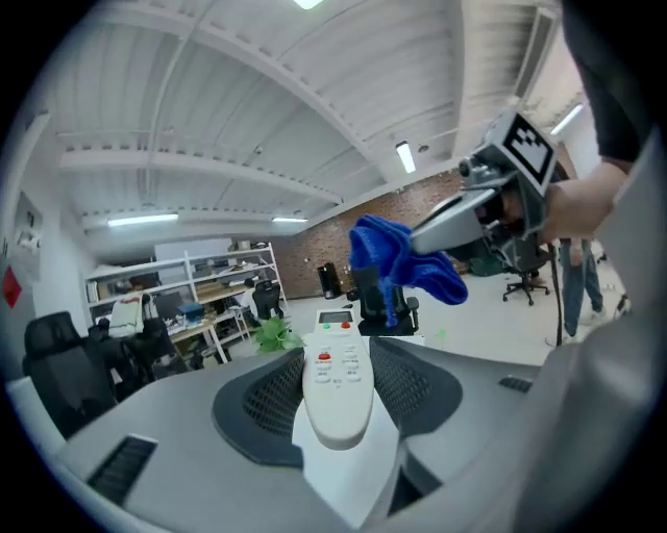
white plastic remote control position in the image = x=336, y=358
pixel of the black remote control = no black remote control in this image
